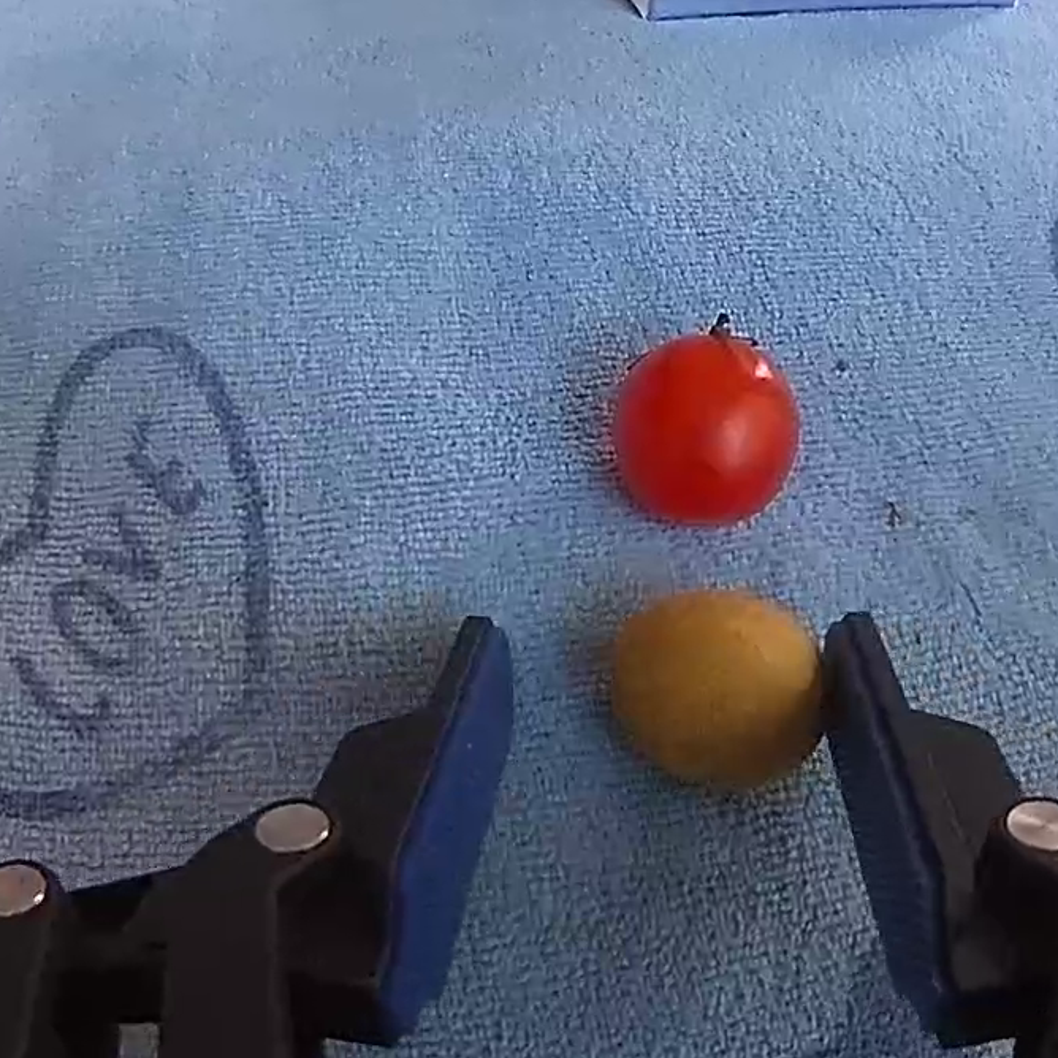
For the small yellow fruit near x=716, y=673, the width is 2.5 centimetres.
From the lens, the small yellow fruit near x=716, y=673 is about 11.1 centimetres away.
